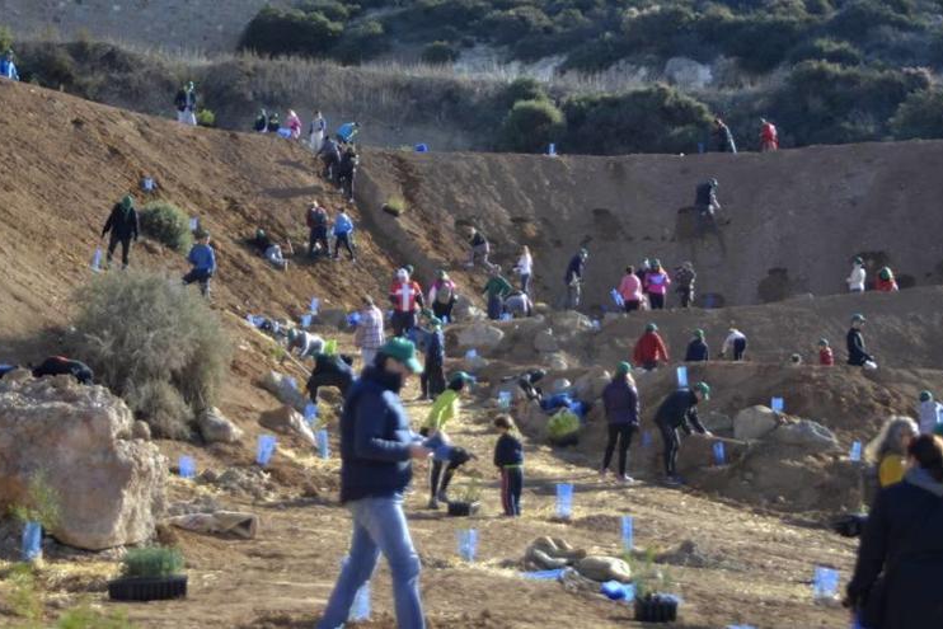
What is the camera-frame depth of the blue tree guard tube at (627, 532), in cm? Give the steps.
Edges: (626, 515), (628, 549)
Actual size across the line of sight: about 26.9 cm
Size in the image = sqrt((628 - 626)^2 + (549 - 515)^2) = 34 px
Focal length: about 1880 px
Depth = focal length * actual size / size in the image = 1880 * 26.9 / 34 = 1487.4 cm
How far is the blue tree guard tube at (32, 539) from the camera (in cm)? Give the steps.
Edges: (32, 520), (31, 562)
Actual size across the line of sight: about 27.0 cm
Size in the image = sqrt((32 - 31)^2 + (562 - 520)^2) = 42 px
Depth = focal length * actual size / size in the image = 1880 * 27.0 / 42 = 1208.6 cm
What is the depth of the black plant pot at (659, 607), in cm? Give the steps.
Edges: (633, 606), (678, 608)
Actual size across the line of sight: about 27.7 cm
Size in the image = sqrt((678 - 633)^2 + (608 - 606)^2) = 45 px
Depth = focal length * actual size / size in the image = 1880 * 27.7 / 45 = 1157.2 cm
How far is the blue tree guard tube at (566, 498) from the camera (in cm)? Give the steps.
Edges: (564, 482), (564, 519)
Actual size across the line of sight: about 35.5 cm
Size in the image = 519 - 482 = 37 px
Depth = focal length * actual size / size in the image = 1880 * 35.5 / 37 = 1803.8 cm
